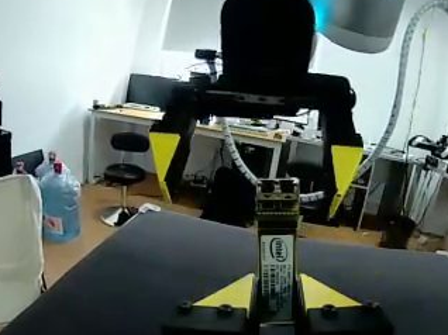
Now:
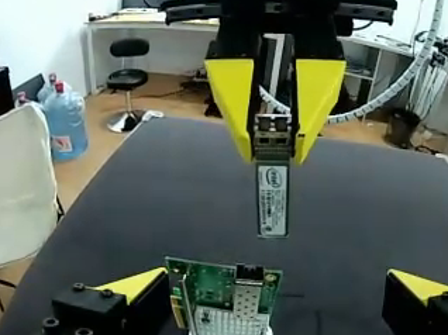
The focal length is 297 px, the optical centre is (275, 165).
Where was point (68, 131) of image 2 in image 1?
[61, 213]
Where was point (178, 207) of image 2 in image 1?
[171, 301]
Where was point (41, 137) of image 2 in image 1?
[34, 210]
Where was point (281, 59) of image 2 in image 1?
[277, 169]
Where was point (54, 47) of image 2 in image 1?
[57, 126]
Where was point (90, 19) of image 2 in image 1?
[95, 106]
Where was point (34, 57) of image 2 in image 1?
[37, 131]
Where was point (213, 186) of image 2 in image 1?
[209, 284]
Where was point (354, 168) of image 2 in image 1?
[356, 270]
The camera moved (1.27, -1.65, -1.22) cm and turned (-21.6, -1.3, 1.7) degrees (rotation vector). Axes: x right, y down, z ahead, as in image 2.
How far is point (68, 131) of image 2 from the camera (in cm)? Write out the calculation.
In image 1: (61, 213)
Lens distortion: too large to triangulate
Estimated depth ≈ 152.0 cm
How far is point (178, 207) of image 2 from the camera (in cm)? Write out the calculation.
In image 1: (171, 301)
Lens distortion: too large to triangulate
Estimated depth ≈ 39.4 cm
